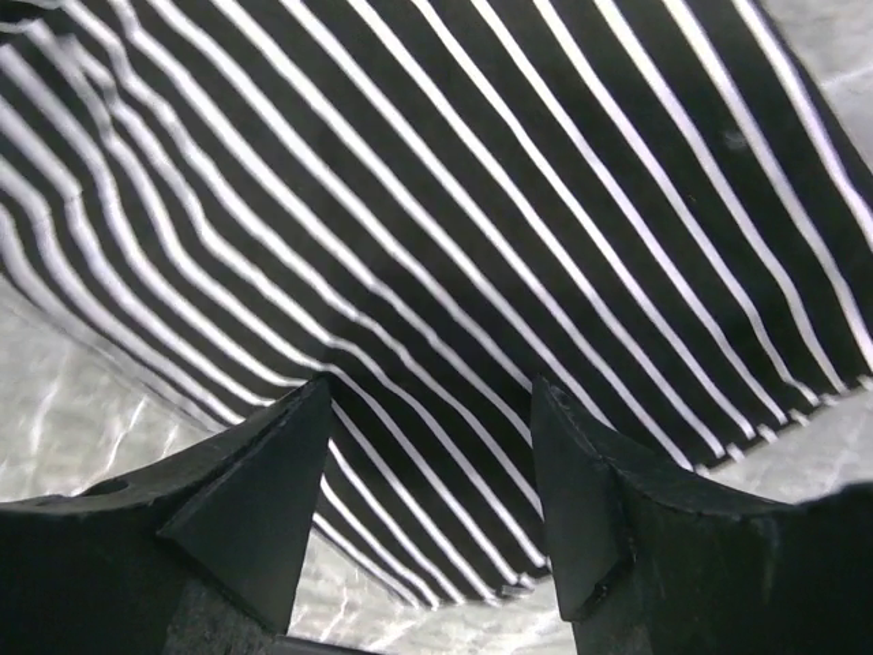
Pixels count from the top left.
The striped fabric at pixel 431,204 lies roughly 5.1 cm from the fingertips.
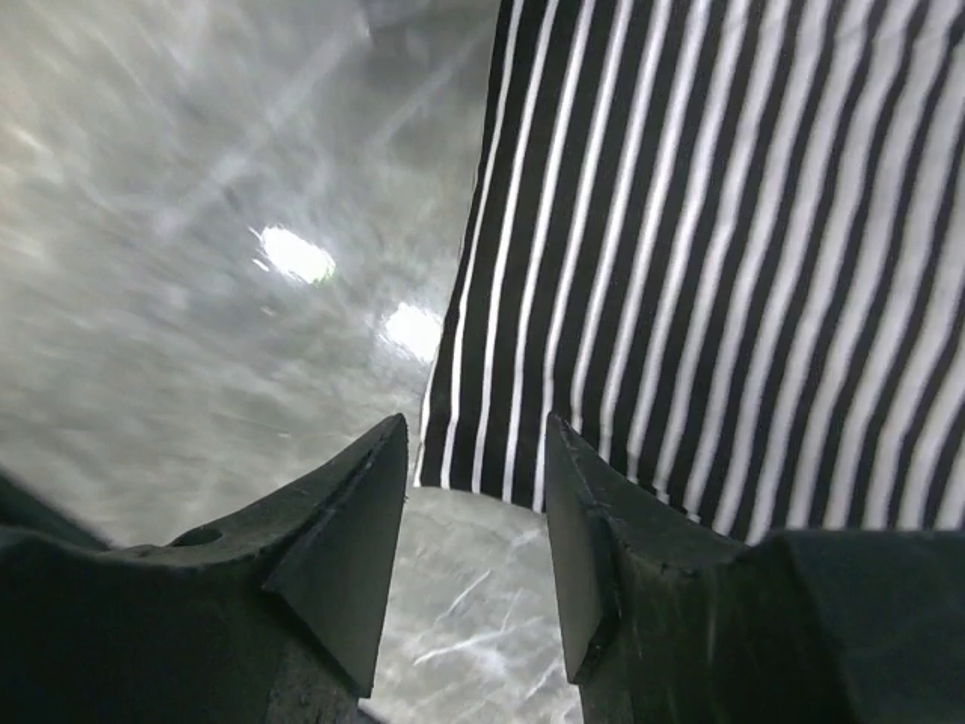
The striped fabric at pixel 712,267 lies roughly 8.9 cm from the fingertips.
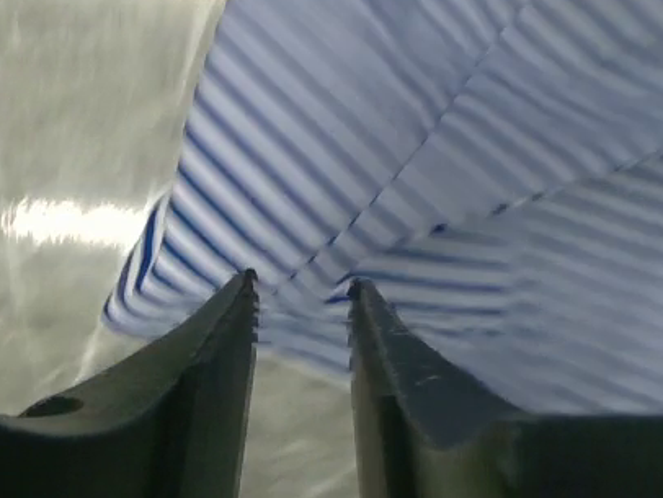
The striped fabric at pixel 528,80 lies roughly 12.2 cm from the fingertips.
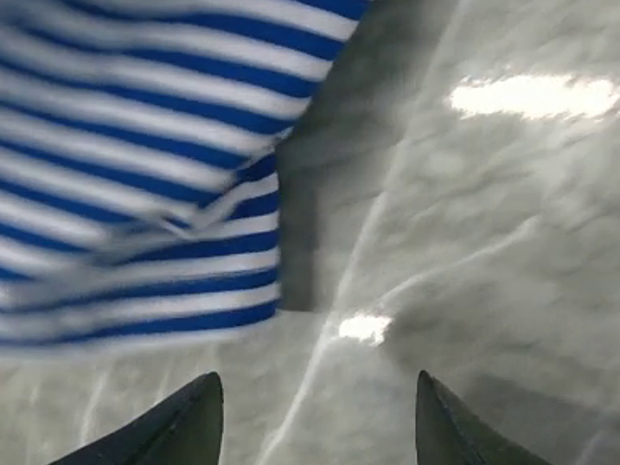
The striped cloth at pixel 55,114 lies roughly 8.9 cm from the fingertips.
